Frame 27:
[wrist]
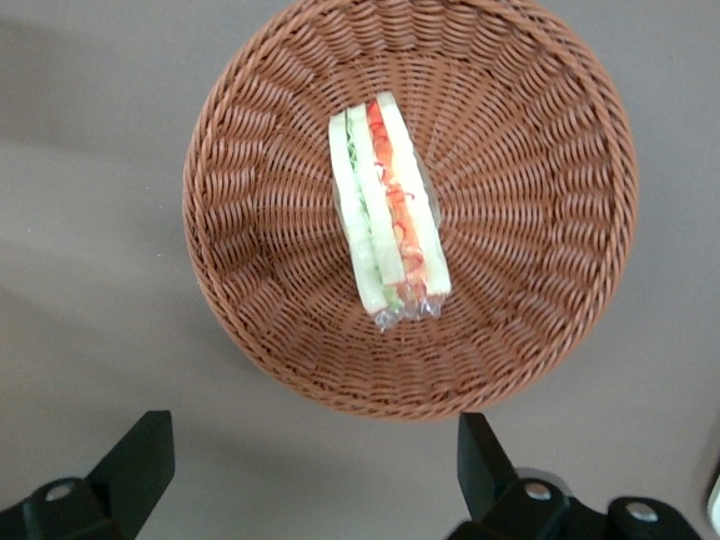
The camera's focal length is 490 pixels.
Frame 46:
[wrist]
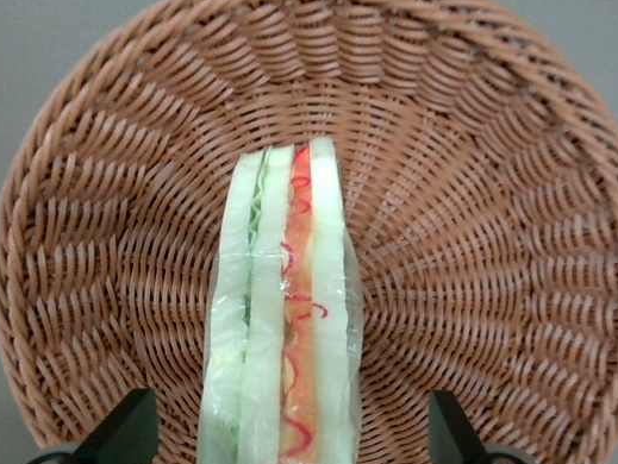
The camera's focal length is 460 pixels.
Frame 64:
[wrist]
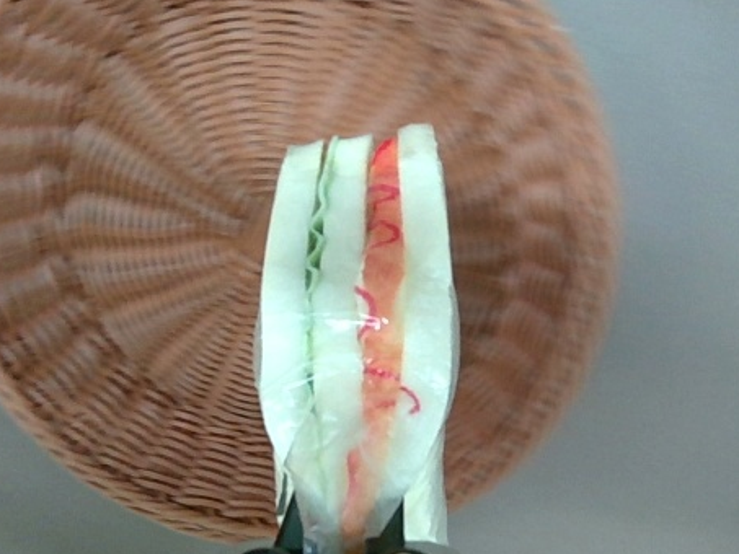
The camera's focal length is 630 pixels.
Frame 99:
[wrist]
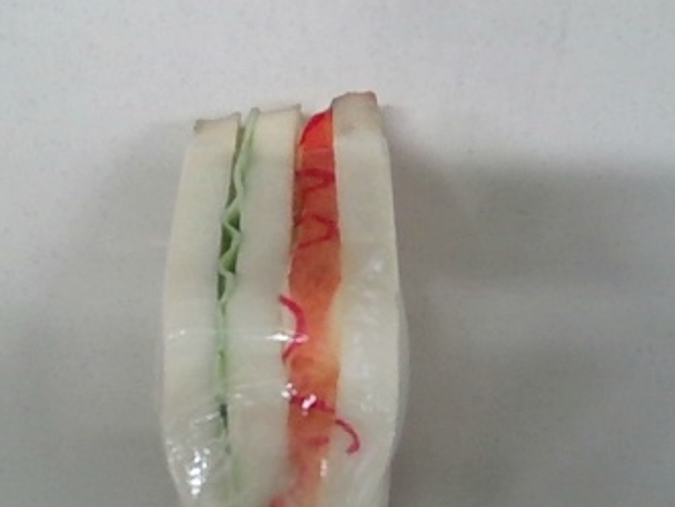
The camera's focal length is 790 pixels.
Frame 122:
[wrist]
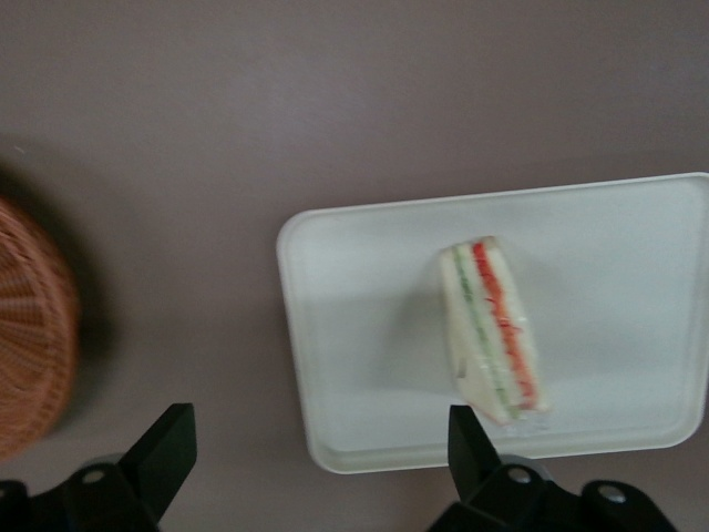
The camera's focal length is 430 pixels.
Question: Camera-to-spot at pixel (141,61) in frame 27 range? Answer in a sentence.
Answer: Relative to the camera, the spot at pixel (141,61) in frame 27 sits at a depth of 344 millimeters.

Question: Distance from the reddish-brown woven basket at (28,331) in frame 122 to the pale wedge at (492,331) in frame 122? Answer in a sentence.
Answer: Taking depth into account, the pale wedge at (492,331) in frame 122 and the reddish-brown woven basket at (28,331) in frame 122 are 402 millimeters apart.

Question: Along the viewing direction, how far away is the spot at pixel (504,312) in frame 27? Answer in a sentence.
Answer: In camera coordinates, the spot at pixel (504,312) in frame 27 has a depth of 365 millimeters.

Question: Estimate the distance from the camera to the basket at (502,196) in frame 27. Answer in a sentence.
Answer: The basket at (502,196) in frame 27 has a depth from the camera of 342 millimeters.

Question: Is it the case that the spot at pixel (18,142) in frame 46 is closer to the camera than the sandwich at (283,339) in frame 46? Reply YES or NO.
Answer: NO.

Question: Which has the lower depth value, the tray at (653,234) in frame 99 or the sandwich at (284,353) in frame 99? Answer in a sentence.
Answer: Depth-wise, of the tray at (653,234) in frame 99 and the sandwich at (284,353) in frame 99, the nearer is the sandwich.

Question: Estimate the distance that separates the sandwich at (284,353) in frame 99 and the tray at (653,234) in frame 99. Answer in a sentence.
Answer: The real-world distance between the sandwich at (284,353) in frame 99 and the tray at (653,234) in frame 99 is approximately 118 millimeters.

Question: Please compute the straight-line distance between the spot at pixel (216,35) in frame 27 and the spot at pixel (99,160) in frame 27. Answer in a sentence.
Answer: A straight line from the spot at pixel (216,35) in frame 27 to the spot at pixel (99,160) in frame 27 would be 129 millimeters long.

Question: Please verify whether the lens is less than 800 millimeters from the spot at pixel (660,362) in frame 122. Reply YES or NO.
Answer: YES.

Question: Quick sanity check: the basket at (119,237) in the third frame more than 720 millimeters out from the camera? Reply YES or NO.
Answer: NO.

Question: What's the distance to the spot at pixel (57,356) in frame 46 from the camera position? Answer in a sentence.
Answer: The photo places the spot at pixel (57,356) in frame 46 at a depth of 227 millimeters.

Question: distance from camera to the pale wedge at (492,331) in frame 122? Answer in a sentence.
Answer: In camera coordinates, the pale wedge at (492,331) in frame 122 has a depth of 325 millimeters.

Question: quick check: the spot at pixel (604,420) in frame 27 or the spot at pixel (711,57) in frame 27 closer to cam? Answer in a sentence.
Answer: Looking at the spot at pixel (604,420) in frame 27 and the spot at pixel (711,57) in frame 27, the camera sits closer to the spot at pixel (711,57) in frame 27.

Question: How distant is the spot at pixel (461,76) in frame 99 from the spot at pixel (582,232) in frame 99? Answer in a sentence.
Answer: The real-world distance between the spot at pixel (582,232) in frame 99 and the spot at pixel (461,76) in frame 99 is approximately 54 millimeters.

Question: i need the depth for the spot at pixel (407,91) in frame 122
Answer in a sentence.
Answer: The depth of the spot at pixel (407,91) in frame 122 is 335 millimeters.

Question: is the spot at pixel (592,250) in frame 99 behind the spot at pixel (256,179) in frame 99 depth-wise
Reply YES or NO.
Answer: YES.

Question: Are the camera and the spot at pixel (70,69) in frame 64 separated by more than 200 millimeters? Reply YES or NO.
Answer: YES.

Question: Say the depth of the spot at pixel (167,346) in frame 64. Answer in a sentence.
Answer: From the lens, the spot at pixel (167,346) in frame 64 is about 330 millimeters away.

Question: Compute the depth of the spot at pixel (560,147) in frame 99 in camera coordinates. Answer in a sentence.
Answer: The range from the camera to the spot at pixel (560,147) in frame 99 is 212 millimeters.

